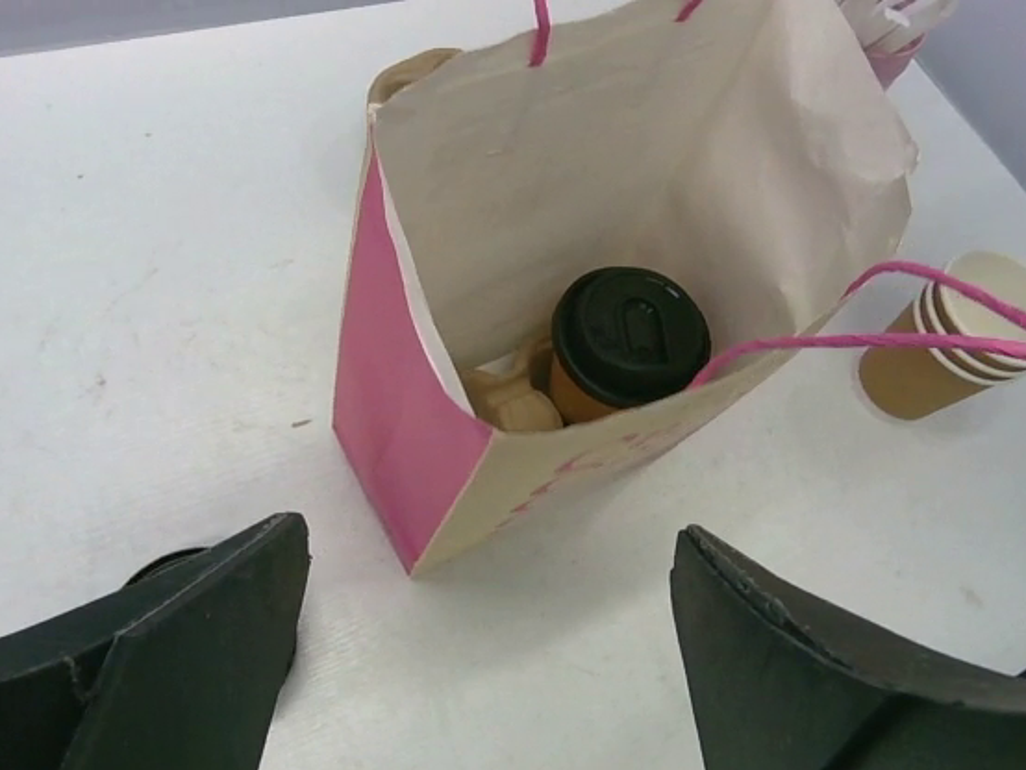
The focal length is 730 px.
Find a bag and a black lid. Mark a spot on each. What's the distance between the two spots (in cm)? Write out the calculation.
Bag: pixel (719, 143), depth ≈ 35.6 cm
Black lid: pixel (632, 341), depth ≈ 38.9 cm
Gap across the image ≈ 10.0 cm
Depth gap = 38.9 - 35.6 = 3.3 cm
Distance = √(gap across the image² + depth gap²) = √(10.0² + 3.3²) = 10.5 cm
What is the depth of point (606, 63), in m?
0.276
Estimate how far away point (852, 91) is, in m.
0.287
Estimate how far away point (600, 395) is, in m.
0.392
